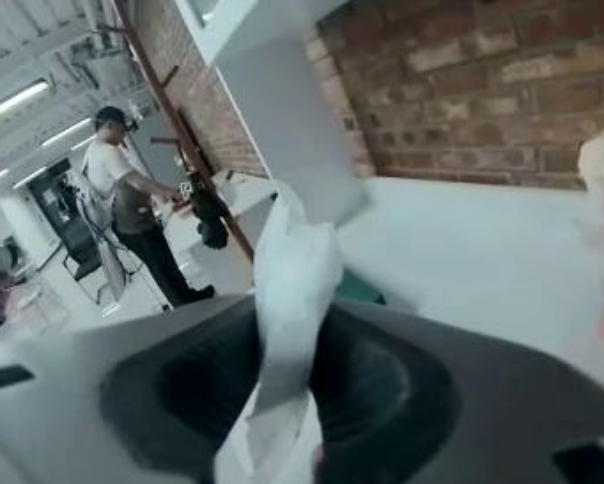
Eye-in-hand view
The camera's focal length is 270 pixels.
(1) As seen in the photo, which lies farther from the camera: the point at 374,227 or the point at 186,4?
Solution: the point at 374,227
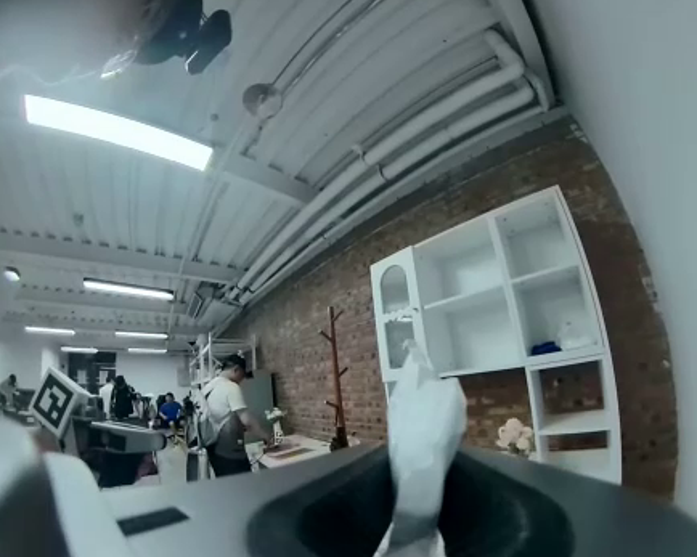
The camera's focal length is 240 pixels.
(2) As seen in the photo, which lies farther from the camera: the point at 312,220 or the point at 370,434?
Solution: the point at 312,220
